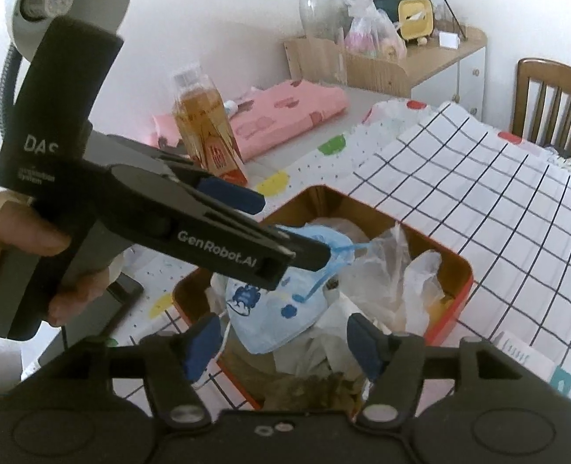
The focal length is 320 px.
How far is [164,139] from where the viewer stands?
1.836 ft

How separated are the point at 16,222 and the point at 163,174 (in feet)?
0.253

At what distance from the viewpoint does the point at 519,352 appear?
0.196 m

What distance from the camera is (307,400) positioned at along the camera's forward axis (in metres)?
0.191

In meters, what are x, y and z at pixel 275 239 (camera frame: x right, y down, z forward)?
(-0.005, 0.004, 0.155)

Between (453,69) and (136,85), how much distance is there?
2.461ft

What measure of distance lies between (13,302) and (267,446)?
0.166 meters

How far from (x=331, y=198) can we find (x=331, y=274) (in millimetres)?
115

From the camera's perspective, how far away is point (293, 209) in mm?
323

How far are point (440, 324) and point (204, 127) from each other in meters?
0.331

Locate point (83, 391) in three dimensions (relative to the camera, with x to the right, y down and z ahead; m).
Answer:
(-0.044, 0.034, 0.055)

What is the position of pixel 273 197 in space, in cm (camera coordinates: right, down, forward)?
(-1.5, -4.4, 42.7)

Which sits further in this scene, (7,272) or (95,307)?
(95,307)

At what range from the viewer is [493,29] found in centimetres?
75.7

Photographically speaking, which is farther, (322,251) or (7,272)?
(322,251)

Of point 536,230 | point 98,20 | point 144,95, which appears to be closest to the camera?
point 98,20

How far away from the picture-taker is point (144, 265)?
0.386m

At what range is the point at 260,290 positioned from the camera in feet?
0.757

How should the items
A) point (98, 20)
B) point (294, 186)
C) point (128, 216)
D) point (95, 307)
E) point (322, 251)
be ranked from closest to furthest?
point (128, 216), point (322, 251), point (98, 20), point (95, 307), point (294, 186)

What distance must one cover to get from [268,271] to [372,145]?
386 mm

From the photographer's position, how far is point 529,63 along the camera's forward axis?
67.7 centimetres

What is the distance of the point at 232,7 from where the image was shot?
0.613 m

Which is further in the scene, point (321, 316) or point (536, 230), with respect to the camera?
point (536, 230)
